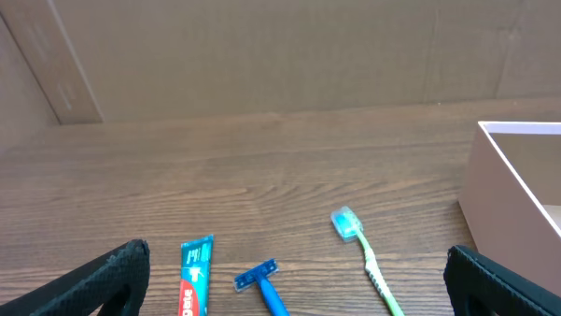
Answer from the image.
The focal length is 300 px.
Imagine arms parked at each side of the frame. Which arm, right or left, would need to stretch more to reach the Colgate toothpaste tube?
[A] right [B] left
A

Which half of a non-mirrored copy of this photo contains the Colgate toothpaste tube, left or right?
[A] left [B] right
A

